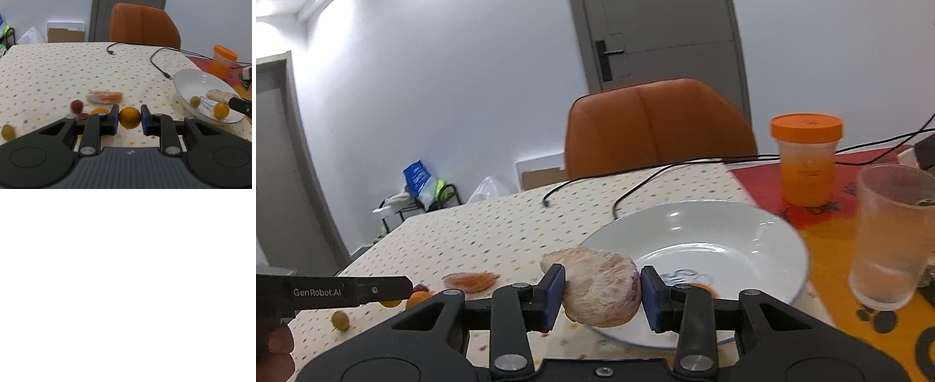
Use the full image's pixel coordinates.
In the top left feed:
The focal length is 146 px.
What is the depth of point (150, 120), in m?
0.107
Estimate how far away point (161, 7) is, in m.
1.711
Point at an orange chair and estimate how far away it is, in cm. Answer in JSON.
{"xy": [144, 25], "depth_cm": 76.7}
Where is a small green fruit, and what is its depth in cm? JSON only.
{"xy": [195, 101], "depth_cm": 29.5}
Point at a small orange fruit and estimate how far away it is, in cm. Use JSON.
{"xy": [130, 115], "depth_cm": 13.0}
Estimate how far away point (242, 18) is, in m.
0.719
